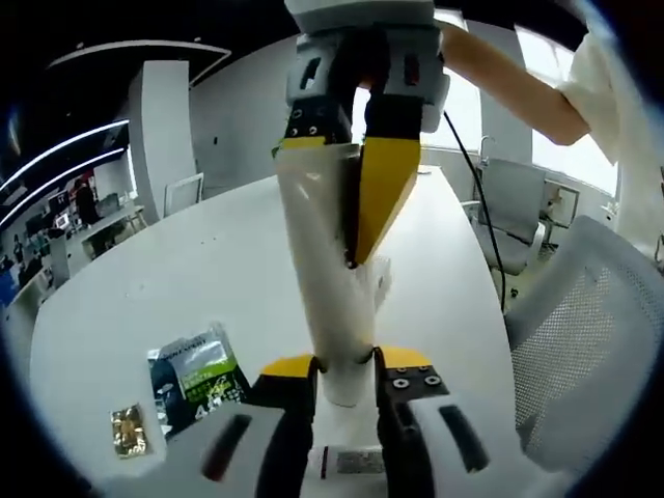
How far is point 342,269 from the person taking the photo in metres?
0.076

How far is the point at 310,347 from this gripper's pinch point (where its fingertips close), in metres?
0.104

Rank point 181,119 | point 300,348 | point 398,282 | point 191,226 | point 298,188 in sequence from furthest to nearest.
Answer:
point 181,119, point 191,226, point 398,282, point 300,348, point 298,188

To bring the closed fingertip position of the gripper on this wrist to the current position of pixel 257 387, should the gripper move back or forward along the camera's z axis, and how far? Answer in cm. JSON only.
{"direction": "back", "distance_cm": 5.6}

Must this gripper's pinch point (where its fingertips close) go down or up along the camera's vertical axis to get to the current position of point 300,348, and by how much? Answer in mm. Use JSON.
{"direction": "down", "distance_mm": 54}

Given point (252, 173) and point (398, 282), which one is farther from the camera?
point (252, 173)

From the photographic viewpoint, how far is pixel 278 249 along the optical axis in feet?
1.366

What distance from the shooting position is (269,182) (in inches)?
48.23

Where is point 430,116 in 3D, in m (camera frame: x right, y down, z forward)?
(0.041, -0.057, 0.076)

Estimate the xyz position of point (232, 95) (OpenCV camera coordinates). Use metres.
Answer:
(-1.471, -2.171, 2.303)

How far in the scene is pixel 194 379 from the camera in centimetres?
16.0

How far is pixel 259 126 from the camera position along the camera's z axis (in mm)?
2407

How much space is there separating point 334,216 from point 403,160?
31 millimetres

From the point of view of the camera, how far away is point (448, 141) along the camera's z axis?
74.17 inches

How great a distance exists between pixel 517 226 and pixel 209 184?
3963 mm

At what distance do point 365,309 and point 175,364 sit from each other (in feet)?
0.769

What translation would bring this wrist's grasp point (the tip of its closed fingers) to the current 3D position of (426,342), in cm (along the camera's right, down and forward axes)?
(9.8, 4.9, 7.7)

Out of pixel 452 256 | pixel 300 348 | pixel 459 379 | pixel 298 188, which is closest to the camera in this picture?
pixel 298 188

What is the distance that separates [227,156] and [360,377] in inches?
134.02

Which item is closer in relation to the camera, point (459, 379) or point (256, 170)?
point (459, 379)

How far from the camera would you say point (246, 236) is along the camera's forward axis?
49.5cm

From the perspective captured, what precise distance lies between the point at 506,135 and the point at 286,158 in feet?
8.322

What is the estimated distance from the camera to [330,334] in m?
0.086

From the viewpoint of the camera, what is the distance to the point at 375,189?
7.2 centimetres

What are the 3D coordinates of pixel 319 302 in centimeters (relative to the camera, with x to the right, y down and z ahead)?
(-0.6, 2.0, 7.9)

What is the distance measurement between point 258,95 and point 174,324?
2990 mm
